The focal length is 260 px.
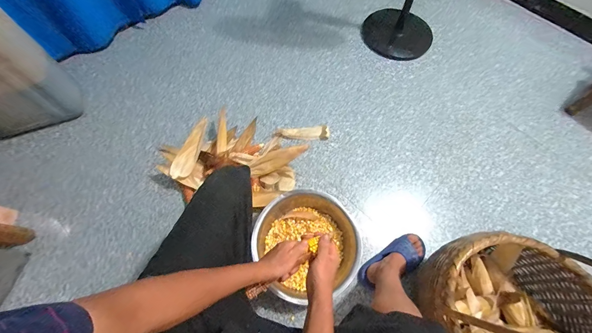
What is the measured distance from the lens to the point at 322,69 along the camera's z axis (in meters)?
1.205

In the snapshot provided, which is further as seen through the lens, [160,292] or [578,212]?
[578,212]

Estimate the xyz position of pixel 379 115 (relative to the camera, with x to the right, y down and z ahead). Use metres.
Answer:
(0.359, -0.218, 1.110)

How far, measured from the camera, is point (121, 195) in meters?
0.924

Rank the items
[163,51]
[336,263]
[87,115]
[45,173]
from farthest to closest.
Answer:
[163,51]
[87,115]
[45,173]
[336,263]

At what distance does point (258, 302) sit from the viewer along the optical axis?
79.1 cm

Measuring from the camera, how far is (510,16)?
4.496 ft

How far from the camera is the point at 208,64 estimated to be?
46.78 inches

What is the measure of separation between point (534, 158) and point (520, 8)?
0.934 metres

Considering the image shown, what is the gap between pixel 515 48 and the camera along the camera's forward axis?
50.69 inches

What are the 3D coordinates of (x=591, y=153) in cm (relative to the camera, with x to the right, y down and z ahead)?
(121.9, -5.2, 105.9)

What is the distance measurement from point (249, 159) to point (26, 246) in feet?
2.465

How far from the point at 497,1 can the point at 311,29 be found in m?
1.054

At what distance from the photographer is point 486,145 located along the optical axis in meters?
1.056

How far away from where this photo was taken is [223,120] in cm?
98.7

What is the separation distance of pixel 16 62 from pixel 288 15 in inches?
42.37

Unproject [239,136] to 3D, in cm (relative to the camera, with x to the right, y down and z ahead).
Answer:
(-22.7, -12.2, 103.1)

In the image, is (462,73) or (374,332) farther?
(462,73)

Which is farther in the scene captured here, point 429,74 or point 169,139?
point 429,74

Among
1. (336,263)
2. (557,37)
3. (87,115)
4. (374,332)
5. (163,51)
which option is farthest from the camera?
(557,37)

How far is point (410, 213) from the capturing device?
37.49 inches

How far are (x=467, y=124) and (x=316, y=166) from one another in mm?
683

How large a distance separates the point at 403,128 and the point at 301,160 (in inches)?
18.13
